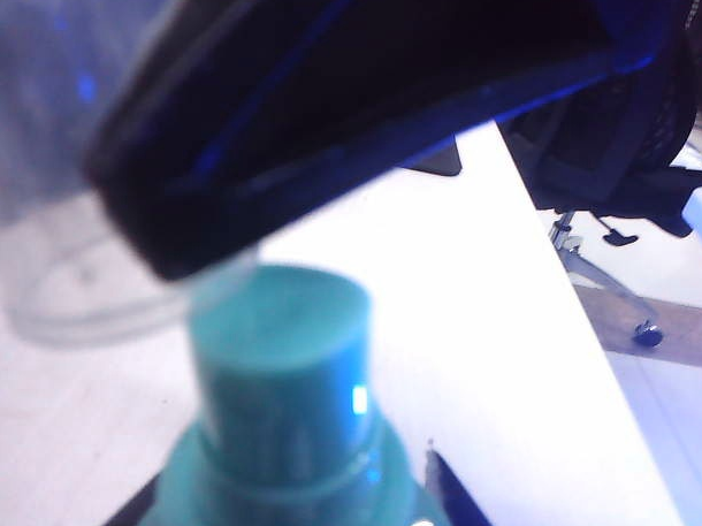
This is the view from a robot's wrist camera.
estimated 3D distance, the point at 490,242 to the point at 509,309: 5.2 cm.
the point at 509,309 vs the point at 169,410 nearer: The point at 169,410.
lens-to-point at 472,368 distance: 19.6 cm.
